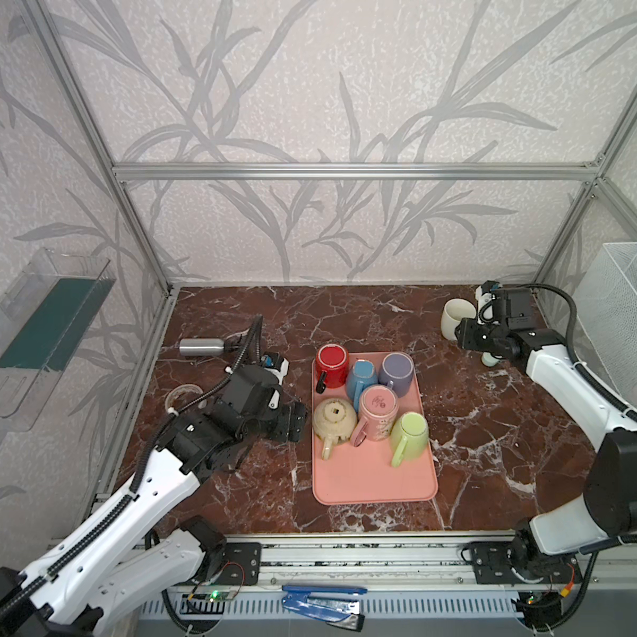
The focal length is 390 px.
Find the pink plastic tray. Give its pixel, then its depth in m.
(411, 402), 0.982 m
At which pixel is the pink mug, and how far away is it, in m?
(378, 401), 0.854 m
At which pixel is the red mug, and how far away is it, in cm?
(332, 358), 96.1 cm
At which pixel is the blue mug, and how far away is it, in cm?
(362, 372), 91.0 cm
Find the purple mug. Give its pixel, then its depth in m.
(397, 367), 0.946 m
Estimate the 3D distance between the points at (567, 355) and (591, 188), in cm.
63.0
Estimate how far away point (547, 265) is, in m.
1.196
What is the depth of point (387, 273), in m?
1.258
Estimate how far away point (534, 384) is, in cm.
101.8
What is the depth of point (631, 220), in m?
0.854
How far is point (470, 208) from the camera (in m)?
1.077
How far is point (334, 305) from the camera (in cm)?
119.1
